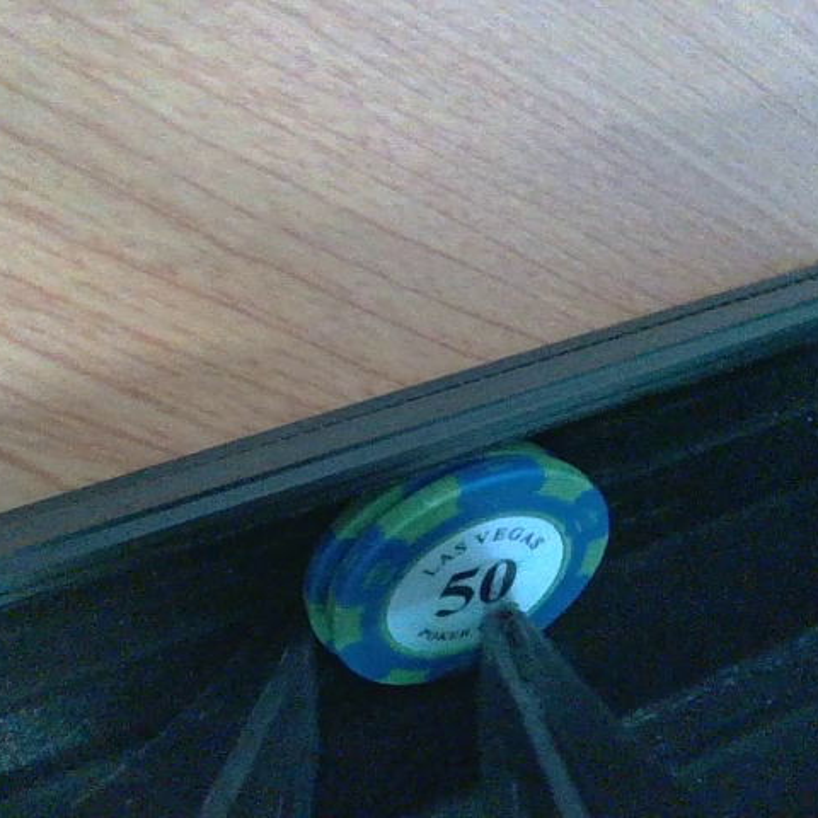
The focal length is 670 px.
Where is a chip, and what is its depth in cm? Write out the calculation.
Pixel: (513, 527)
Edges: (327, 636), (599, 494)
Apparent span = √((599 - 327)² + (636 - 494)²) = 307 px
True span ≈ 3.9 cm
Depth = focal length × true span / apparent span = 670 × 3.9 / 307 = 8.5 cm
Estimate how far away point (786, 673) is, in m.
0.124
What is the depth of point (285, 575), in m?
0.098
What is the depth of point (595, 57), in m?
0.106
